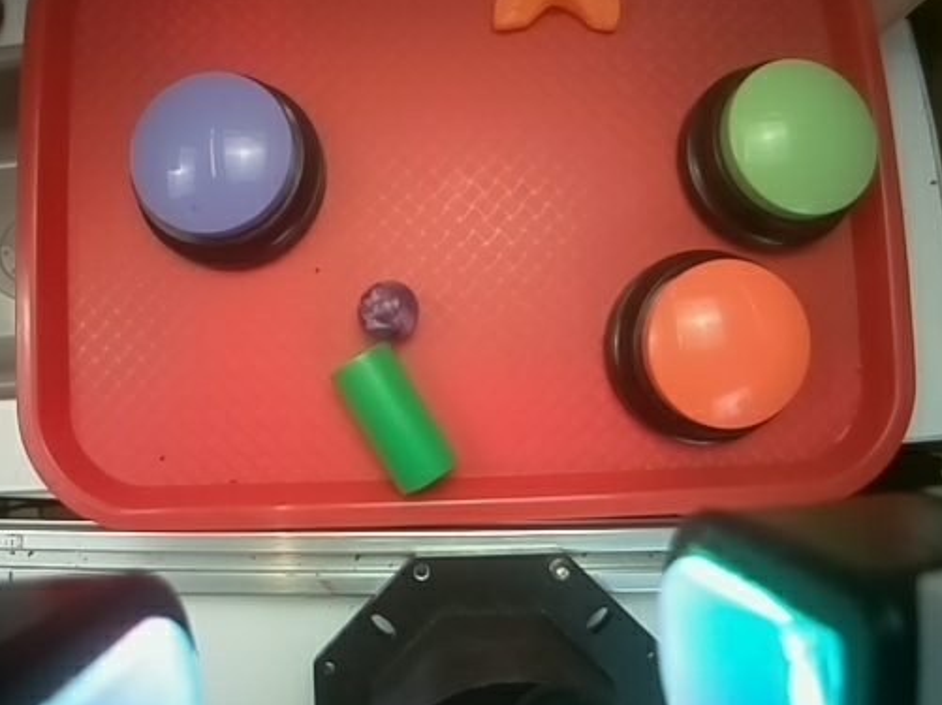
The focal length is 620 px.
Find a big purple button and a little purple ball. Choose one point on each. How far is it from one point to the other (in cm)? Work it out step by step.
Big purple button: pixel (219, 158), depth ≈ 25.1 cm
Little purple ball: pixel (386, 309), depth ≈ 26.3 cm
Gap in the image plane ≈ 9.1 cm
Depth gap = 26.3 − 25.1 = 1.2 cm
Total distance = √(gap in the image plane² + depth gap²) = √(9.1² + 1.2²) = 9.2 cm
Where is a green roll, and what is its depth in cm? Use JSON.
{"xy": [390, 420], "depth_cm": 26.1}
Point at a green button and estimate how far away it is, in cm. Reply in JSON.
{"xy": [796, 134], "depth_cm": 25.9}
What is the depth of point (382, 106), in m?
0.289
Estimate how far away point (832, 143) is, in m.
0.260
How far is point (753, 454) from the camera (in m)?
0.291
